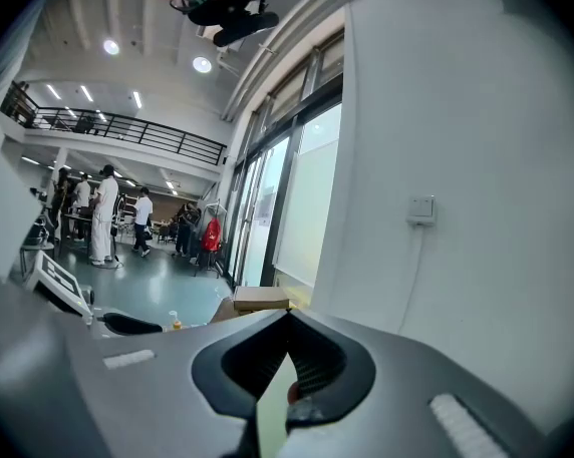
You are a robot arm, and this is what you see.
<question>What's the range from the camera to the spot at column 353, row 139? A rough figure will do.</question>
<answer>Approx. 0.62 metres</answer>
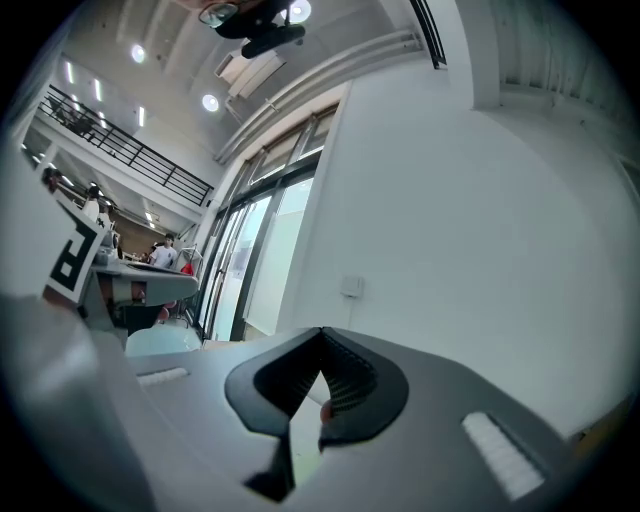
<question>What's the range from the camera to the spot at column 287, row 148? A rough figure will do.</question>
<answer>Approx. 2.70 metres</answer>
